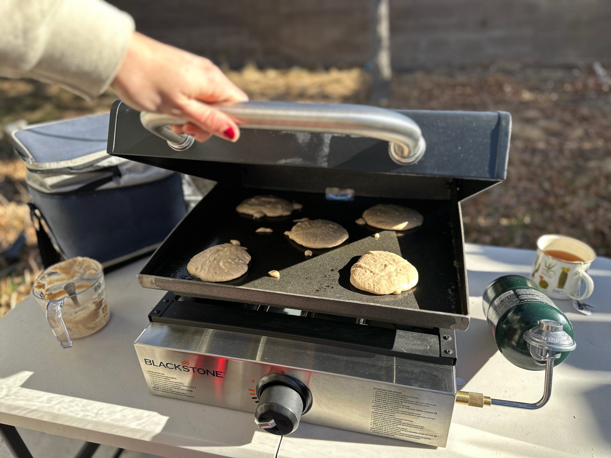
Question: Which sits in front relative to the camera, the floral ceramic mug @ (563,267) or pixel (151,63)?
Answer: pixel (151,63)

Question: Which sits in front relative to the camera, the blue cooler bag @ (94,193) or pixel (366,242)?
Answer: pixel (366,242)

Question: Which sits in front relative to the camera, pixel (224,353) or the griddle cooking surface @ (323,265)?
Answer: pixel (224,353)

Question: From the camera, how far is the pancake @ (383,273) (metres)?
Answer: 0.632 m

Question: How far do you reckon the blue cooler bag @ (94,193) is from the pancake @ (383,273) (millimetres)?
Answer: 527 mm

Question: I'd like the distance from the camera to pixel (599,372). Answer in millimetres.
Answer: 691 mm

